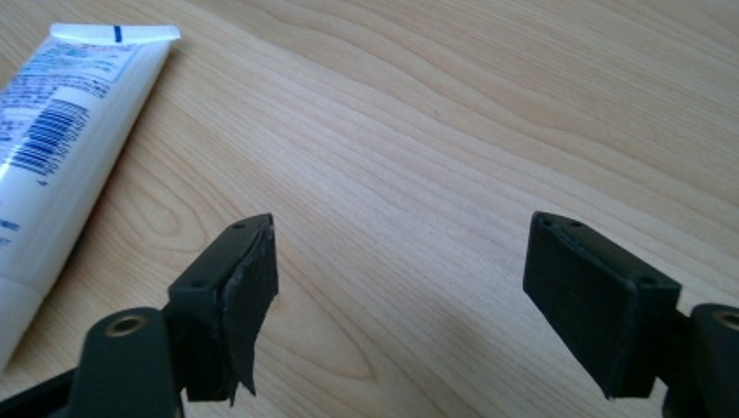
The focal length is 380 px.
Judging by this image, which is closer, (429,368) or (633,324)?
(633,324)

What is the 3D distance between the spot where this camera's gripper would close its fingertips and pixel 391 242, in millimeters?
30

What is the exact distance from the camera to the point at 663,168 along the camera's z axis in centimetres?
15.4

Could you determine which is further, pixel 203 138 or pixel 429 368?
pixel 203 138

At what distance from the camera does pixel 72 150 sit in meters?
0.131

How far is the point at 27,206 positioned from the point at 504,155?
0.554 feet

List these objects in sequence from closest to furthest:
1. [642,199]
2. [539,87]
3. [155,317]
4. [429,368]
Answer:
[155,317], [429,368], [642,199], [539,87]

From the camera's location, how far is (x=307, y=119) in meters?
0.166

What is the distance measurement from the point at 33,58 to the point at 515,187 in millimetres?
204

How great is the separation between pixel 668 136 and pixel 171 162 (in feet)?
0.689

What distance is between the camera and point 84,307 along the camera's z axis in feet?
0.432

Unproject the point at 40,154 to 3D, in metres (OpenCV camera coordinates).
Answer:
(-0.108, -0.018, 0.124)

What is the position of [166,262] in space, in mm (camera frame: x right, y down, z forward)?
(-74, 20, 139)

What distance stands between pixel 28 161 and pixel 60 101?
27 mm

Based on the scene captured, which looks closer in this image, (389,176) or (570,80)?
(389,176)

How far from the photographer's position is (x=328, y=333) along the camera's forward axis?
0.420 feet

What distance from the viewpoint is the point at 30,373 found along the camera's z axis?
0.403ft

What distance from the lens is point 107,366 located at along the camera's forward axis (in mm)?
53

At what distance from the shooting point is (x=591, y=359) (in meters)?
0.073

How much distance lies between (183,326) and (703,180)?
190mm

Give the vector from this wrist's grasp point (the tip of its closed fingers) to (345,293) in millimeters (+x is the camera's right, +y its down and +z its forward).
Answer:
(-17, 23, 21)

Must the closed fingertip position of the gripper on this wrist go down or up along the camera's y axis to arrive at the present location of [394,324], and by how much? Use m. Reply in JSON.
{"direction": "down", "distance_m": 0.033}

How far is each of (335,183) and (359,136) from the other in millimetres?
25

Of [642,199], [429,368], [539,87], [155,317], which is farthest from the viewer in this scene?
[539,87]

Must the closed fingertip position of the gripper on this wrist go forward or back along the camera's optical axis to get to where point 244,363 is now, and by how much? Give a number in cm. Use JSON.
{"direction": "back", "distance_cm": 4.0}

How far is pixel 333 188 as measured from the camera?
0.495ft

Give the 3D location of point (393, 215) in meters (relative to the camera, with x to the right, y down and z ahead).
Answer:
(0.009, 0.002, 0.146)
